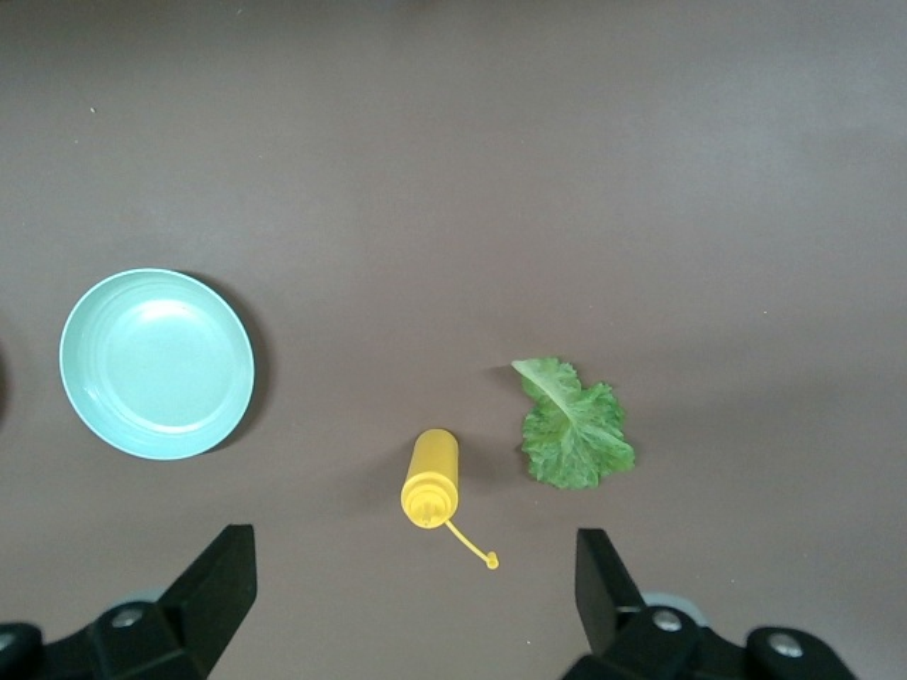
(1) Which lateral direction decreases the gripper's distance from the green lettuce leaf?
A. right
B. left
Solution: A
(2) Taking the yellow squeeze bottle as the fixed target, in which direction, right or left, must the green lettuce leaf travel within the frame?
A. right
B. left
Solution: B
